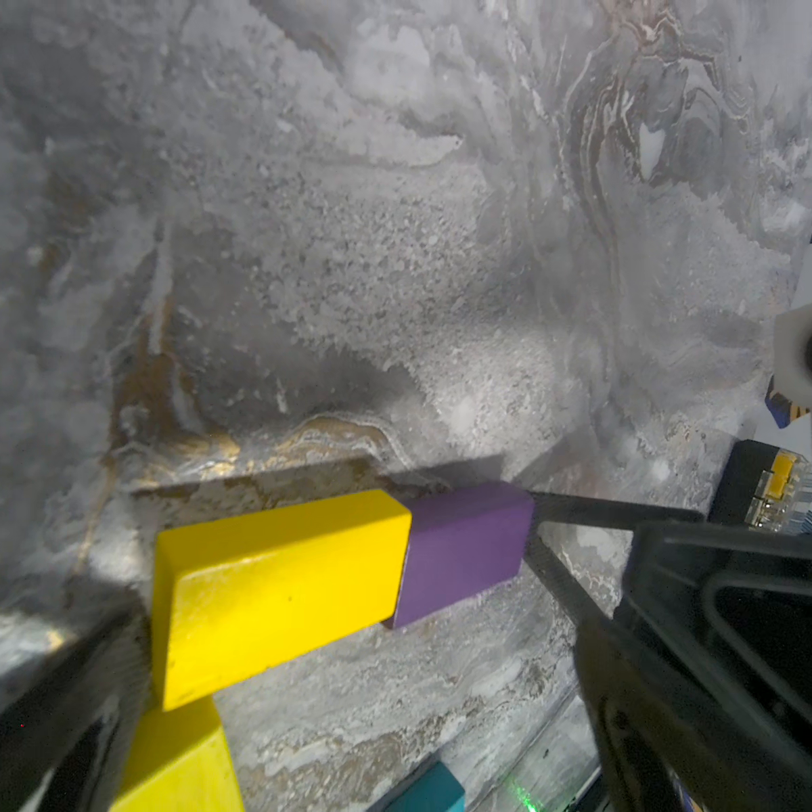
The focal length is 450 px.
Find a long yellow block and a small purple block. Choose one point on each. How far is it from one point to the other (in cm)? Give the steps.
Long yellow block: at (268, 582), depth ≈ 9.6 cm
Small purple block: at (471, 526), depth ≈ 13.7 cm
Gap across the image ≈ 5.3 cm
Depth gap = 13.7 - 9.6 = 4.1 cm
Total distance = √(gap across the image² + depth gap²) = √(5.3² + 4.1²) = 6.7 cm
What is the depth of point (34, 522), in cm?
8.0
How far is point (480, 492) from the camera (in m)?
0.152
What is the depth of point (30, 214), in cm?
7.0
